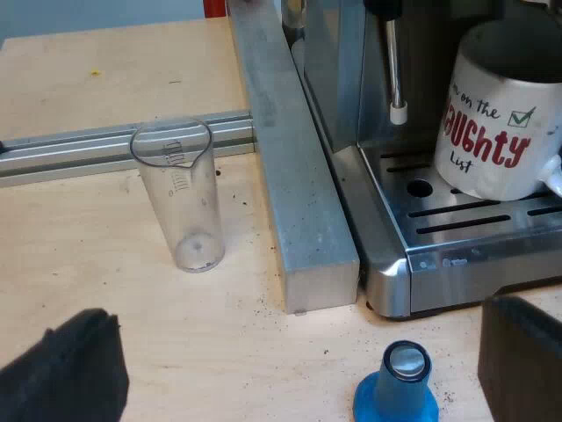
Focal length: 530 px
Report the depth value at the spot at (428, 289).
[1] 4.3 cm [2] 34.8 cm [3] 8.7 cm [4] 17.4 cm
[2] 34.8 cm
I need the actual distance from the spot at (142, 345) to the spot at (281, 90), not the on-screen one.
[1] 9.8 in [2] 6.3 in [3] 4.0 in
[1] 9.8 in
